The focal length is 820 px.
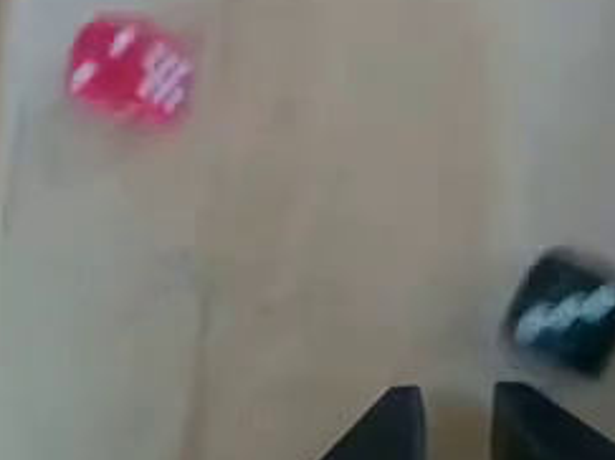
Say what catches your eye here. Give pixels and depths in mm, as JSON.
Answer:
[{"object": "tiny black die", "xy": [573, 314], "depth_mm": 102}]

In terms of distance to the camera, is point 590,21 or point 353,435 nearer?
point 353,435

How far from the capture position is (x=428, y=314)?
0.120 metres

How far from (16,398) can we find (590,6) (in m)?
0.112

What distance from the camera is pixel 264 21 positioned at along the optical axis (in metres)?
0.140

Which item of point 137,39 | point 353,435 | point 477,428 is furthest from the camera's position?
point 137,39

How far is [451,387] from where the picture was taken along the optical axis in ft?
0.381

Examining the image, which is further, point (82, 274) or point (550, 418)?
point (82, 274)

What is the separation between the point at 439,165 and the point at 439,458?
43 millimetres

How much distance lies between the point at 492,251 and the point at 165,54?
2.47 inches

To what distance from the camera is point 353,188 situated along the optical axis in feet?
0.421

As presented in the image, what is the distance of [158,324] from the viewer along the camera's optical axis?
0.448 feet

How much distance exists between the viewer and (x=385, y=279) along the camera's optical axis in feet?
0.404

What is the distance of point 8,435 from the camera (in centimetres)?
14.3

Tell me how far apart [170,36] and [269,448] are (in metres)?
0.071

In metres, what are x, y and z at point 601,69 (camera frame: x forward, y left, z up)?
(0.117, -0.042, 0.023)

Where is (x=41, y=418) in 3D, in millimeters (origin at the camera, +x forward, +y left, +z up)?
(142, 44, -32)

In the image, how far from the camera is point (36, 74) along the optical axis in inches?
6.15
